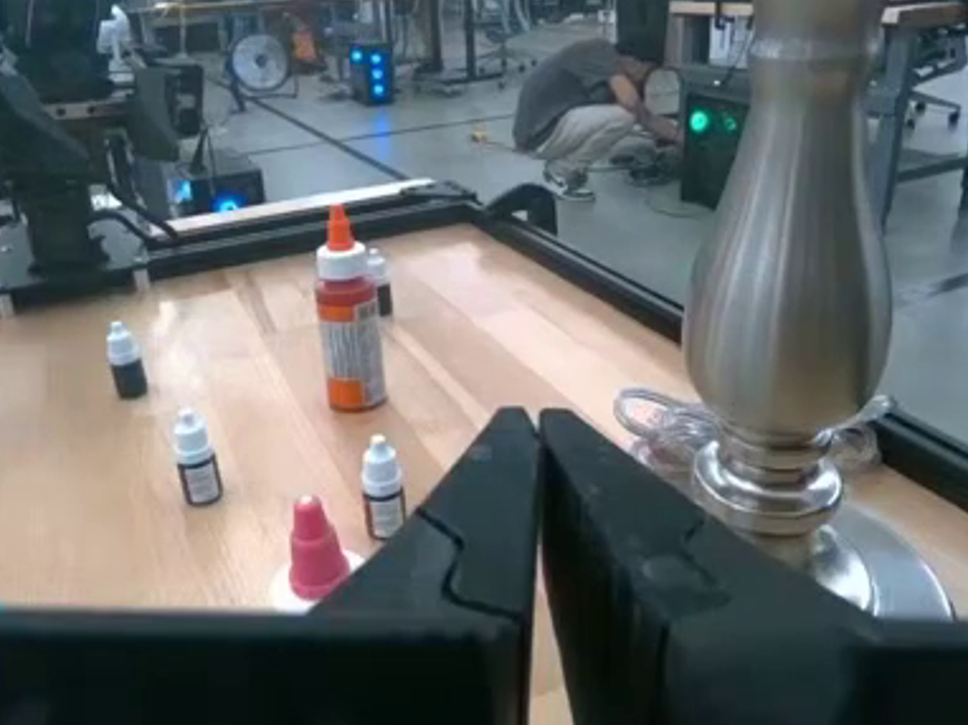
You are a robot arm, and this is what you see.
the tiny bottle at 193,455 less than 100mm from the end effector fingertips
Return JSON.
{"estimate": false}
